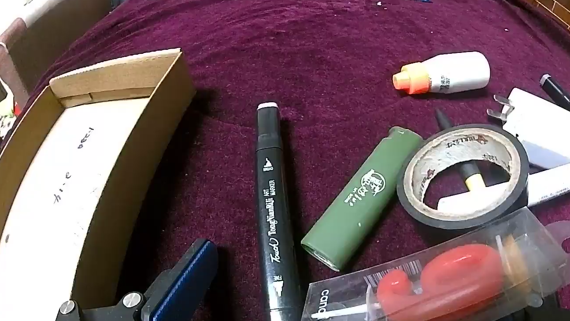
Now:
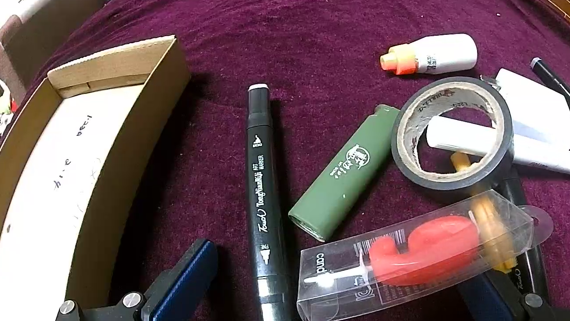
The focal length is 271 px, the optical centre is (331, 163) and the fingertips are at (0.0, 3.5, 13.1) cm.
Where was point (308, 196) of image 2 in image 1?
[321, 224]
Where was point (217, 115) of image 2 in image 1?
[223, 134]
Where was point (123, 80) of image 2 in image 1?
[127, 92]
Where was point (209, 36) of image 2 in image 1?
[214, 50]
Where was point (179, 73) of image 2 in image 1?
[184, 88]
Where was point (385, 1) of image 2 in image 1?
[393, 16]
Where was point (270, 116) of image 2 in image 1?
[280, 137]
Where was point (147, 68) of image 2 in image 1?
[151, 82]
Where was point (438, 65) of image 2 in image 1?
[451, 84]
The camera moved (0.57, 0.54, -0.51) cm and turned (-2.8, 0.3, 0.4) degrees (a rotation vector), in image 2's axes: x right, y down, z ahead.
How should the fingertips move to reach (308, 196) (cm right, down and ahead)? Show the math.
In image 1: (321, 224)
Lens distortion: small
Without the rotation = (321, 224) rotated by (2.8, -0.3, -0.4) degrees = (320, 210)
Parallax in y = 210 - 196 = 14 px
Pixels from centre = 210 - 163 = 47 px
Depth = (focal length * move down - pixels from centre * move ahead) / parallax = (271 * 0.54 - 47 * (-0.51)) / 14 = (146.34 - (-23.97)) / 14 = 170.31 / 14 = 12.2 cm
Right of the camera = (x - centre x) * depth / focal length = (308 - 331) * 12.2 / 271 = -1.0 cm
Down from the camera = (y - centre y) * depth / focal length = (196 - 163) * 12.2 / 271 = 1.5 cm
From the fingertips = (right, down, depth) - fingertips = (-1.0, 1.5, 12.2) - (0.0, 3.5, 13.1) = (-1.0, -2.0, -0.9) cm
Between the fingers? no
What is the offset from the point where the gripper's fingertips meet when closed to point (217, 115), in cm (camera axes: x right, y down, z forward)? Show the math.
In image 1: (223, 134)
Lens distortion: small
Without the rotation = (223, 134) rotated by (2.8, -0.3, -0.4) degrees = (220, 121)
Parallax in y = 121 - 115 = 6 px, too small to triangulate
Depth by eye: about 15.5 cm
Right of the camera: about -7.0 cm
Down from the camera: about -3.0 cm
From the fingertips = (right, down, depth) - fingertips = (-7.0, -3.0, 15.5) - (0.0, 3.5, 13.1) = (-7.0, -6.5, 2.4) cm
Between the fingers? no
